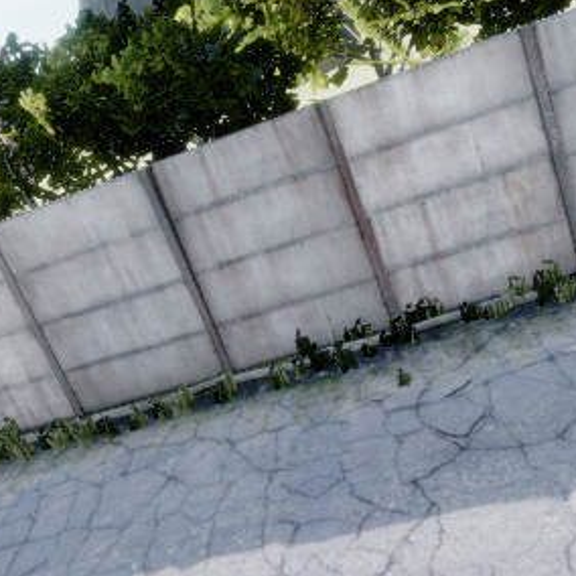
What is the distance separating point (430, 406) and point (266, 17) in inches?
297

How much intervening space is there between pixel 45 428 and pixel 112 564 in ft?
15.5

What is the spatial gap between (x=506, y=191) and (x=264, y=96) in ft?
19.3

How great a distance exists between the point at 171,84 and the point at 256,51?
1.66 metres

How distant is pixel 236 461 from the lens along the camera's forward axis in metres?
8.70

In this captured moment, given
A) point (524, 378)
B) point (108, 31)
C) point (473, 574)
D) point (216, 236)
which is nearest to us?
point (473, 574)

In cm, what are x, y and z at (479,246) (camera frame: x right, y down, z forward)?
(288, -66, 992)

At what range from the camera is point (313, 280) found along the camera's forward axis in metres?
10.4

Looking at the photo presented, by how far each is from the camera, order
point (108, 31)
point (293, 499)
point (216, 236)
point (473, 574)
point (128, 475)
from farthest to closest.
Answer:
point (108, 31), point (216, 236), point (128, 475), point (293, 499), point (473, 574)

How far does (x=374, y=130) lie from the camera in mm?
9422

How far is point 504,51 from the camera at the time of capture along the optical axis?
29.2 feet

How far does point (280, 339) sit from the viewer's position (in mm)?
10762

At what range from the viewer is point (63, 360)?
11.2 m

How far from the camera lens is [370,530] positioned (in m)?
6.76

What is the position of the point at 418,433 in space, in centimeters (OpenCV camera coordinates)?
(154, 170, 791)

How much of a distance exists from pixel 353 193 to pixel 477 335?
107 inches

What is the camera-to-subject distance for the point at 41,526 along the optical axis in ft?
29.2

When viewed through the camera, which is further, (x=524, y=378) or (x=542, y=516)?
(x=524, y=378)

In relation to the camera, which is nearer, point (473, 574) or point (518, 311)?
point (473, 574)

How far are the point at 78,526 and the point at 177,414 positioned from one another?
233cm

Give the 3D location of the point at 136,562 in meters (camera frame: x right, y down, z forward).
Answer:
(-1.74, 3.12, 7.55)

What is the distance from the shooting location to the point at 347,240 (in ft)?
33.1

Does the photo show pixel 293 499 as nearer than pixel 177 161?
Yes
